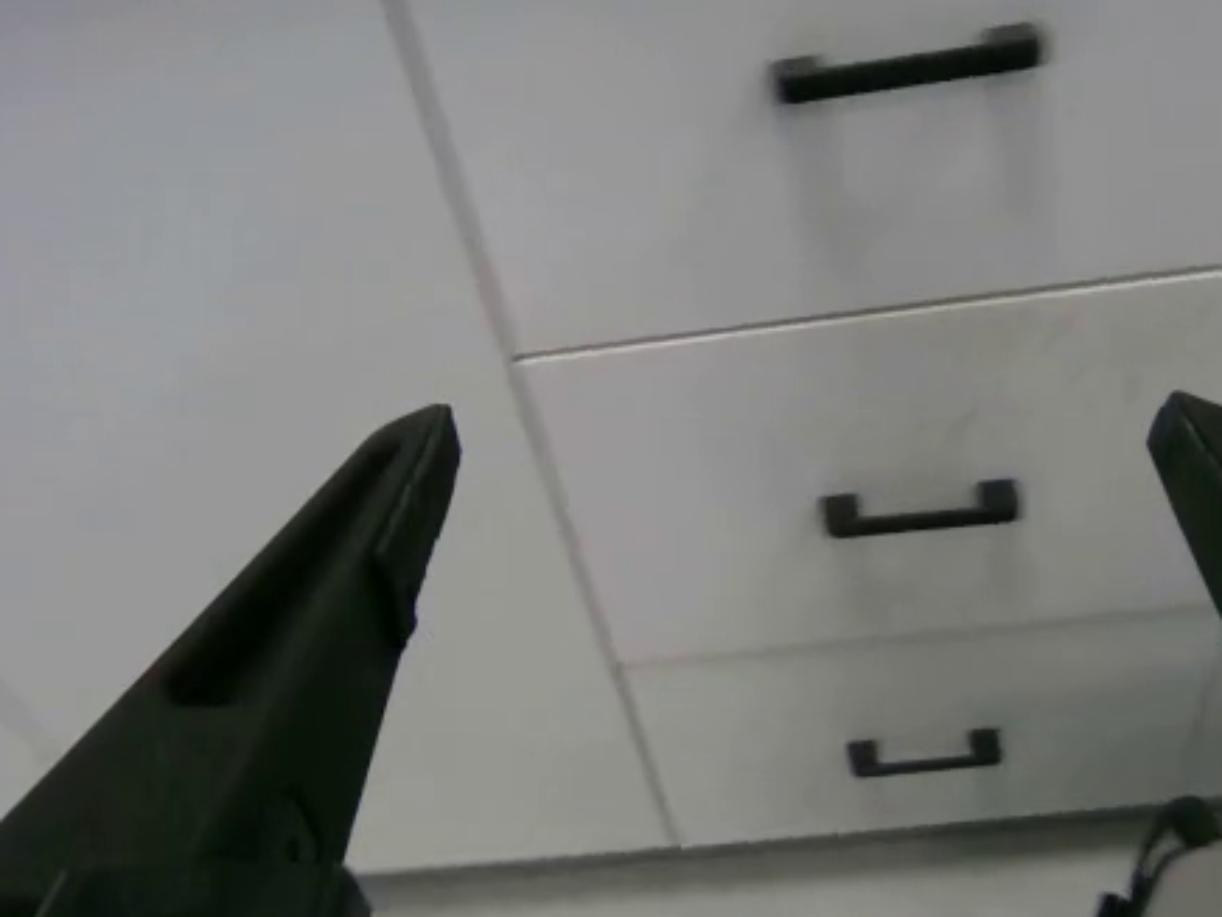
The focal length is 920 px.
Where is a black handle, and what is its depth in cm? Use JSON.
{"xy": [1007, 51], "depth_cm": 32.7}
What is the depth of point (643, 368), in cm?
42.0
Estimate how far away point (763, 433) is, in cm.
44.2
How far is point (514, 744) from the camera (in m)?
0.578
